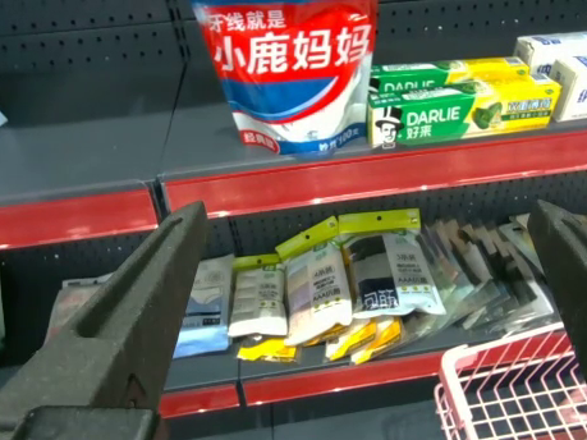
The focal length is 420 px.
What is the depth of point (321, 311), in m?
0.705
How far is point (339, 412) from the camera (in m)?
1.022
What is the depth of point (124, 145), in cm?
44.7
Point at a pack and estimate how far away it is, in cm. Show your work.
Pixel: (290, 46)
Endpoints: (220, 76), (368, 76)
Apparent span = 368 - 220 = 148 px
True span: about 13.1 cm
Distance from the camera = focal length * true span / apparent span = 420 * 13.1 / 148 = 37.2 cm
